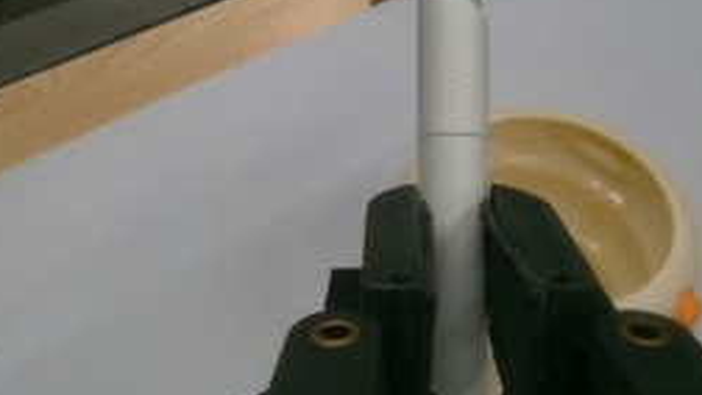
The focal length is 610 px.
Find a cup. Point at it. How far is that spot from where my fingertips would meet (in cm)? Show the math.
Where the fingertips would meet: at (444, 243), depth: about 11.4 cm
Cup: at (597, 196), depth: about 23.2 cm
Ahead = object depth - fingertip depth = 23.2 - 11.4 = 11.8 cm
Right of the fingertips: about 6.9 cm
Down from the fingertips: about -1.0 cm
Total distance = sqrt(ahead^2 + right^2 + down^2) = sqrt(11.8^2 + 6.9^2 + (-1.0)^2) = 13.7 cm
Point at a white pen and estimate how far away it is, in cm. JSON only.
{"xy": [452, 190], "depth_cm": 9.8}
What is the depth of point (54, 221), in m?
0.301
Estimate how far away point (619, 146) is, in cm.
21.2
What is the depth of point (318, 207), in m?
0.314
